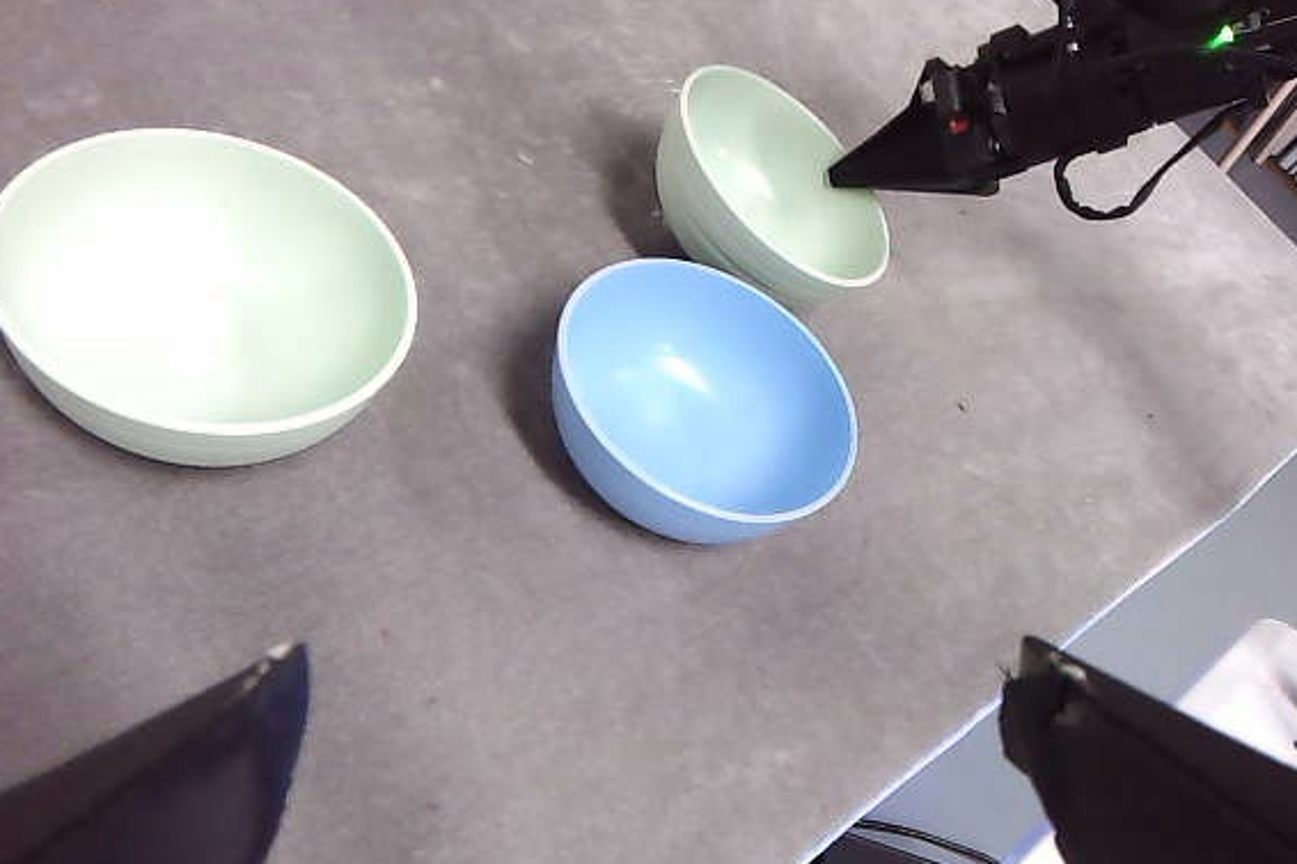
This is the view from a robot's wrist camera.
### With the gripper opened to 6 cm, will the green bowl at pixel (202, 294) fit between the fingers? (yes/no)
no

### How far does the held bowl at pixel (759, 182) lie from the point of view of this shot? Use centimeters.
60.0 cm

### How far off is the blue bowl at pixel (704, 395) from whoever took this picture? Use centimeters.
49.0 cm

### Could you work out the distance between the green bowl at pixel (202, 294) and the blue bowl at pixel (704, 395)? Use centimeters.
21.8 cm

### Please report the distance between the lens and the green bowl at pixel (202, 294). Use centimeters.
40.8 cm

